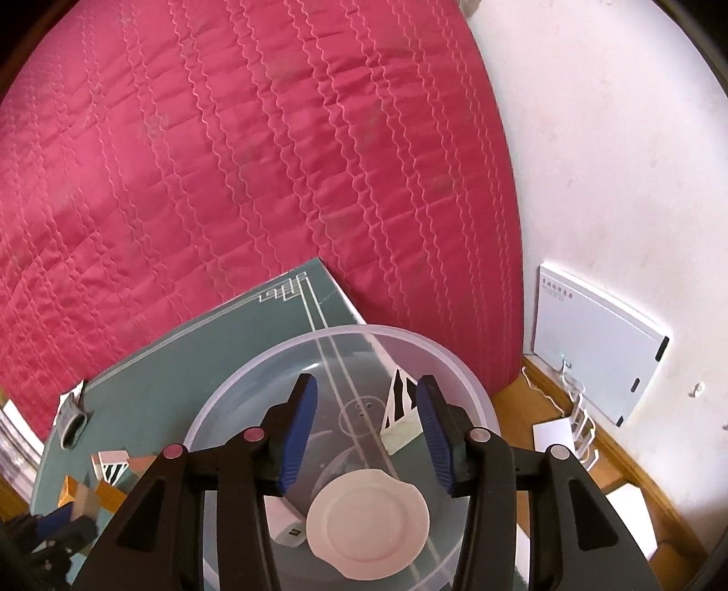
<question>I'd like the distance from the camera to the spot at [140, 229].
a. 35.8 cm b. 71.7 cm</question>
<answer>a.</answer>
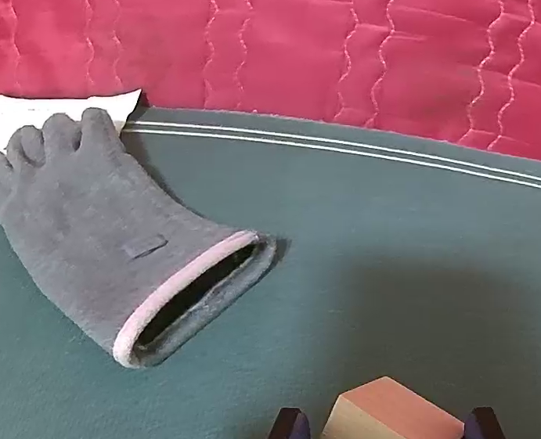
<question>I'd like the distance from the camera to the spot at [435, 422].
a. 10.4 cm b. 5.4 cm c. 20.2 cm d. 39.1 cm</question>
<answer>a.</answer>
